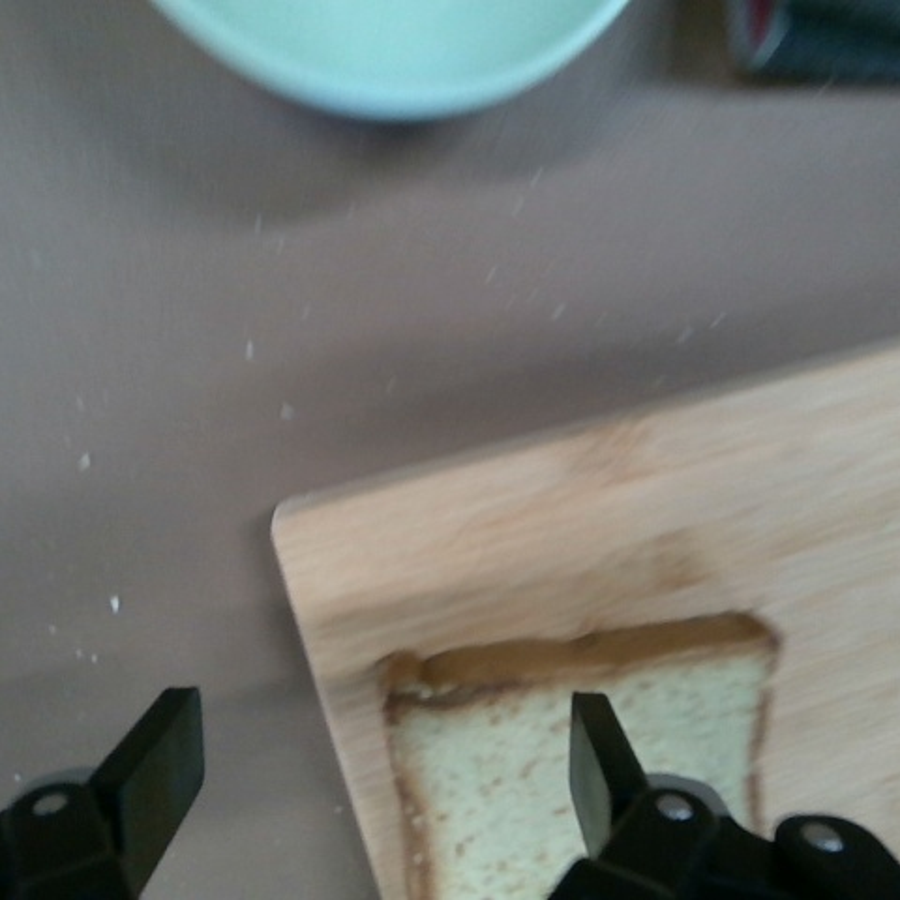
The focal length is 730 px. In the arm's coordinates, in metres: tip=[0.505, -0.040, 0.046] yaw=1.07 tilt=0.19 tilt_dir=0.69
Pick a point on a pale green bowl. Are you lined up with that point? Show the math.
Pale green bowl: at (349, 57)
Where the gripper would land: (373, 638)
Offset right in the image ≈ -0.003 m
Offset up in the image ≈ 0.147 m
Image right, in the arm's axes = (cos(yaw), sin(yaw)) = (cos(1.07), sin(1.07)) = (0.480, 0.877)
Image up, in the arm's axes = (-sin(yaw), cos(yaw)) = (-0.877, 0.480)
Move = offset right × image right + offset up × image up = -0.003 × (0.480, 0.877) + 0.147 × (-0.877, 0.480) = (-0.130, 0.068) m
New position = tip + move = (0.505, -0.040) + (-0.130, 0.068) = (0.375, 0.028) m
Distance to move = √((-0.130)² + 0.068²) = 0.147 m
Lined up (within 0.02 m)? 0.147 ≥ 0.02, so no
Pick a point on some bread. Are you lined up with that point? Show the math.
Bread: at (475, 713)
Where the gripper would land: (373, 638)
Offset right in the image ≈ 0.024 m
Offset up in the image ≈ -0.015 m
Image right, in the arm's axes = (cos(yaw), sin(yaw)) = (cos(1.07), sin(1.07)) = (0.480, 0.877)
Image up, in the arm's axes = (-sin(yaw), cos(yaw)) = (-0.877, 0.480)
Move = offset right × image right + offset up × image up = 0.024 × (0.480, 0.877) + (-0.015) × (-0.877, 0.480) = (0.025, 0.014) m
New position = tip + move = (0.505, -0.040) + (0.025, 0.014) = (0.530, -0.026) m
Distance to move = √(0.025² + 0.014²) = 0.029 m
Lined up (within 0.02 m)? 0.029 ≥ 0.02, so no
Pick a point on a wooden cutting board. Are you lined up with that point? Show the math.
Wooden cutting board: at (792, 497)
Where the gripper would land: (373, 638)
Offset right in the image ≈ 0.127 m
Offset up in the image ≈ 0.034 m
Image right, in the arm's axes = (cos(yaw), sin(yaw)) = (cos(1.07), sin(1.07)) = (0.480, 0.877)
Image up, in the arm's axes = (-sin(yaw), cos(yaw)) = (-0.877, 0.480)
Move = offset right × image right + offset up × image up = 0.127 × (0.480, 0.877) + 0.034 × (-0.877, 0.480) = (0.031, 0.128) m
New position = tip + move = (0.505, -0.040) + (0.031, 0.128) = (0.536, 0.088) m
Distance to move = √(0.031² + 0.128²) = 0.132 m
Lined up (within 0.02 m)? 0.132 ≥ 0.02, so no
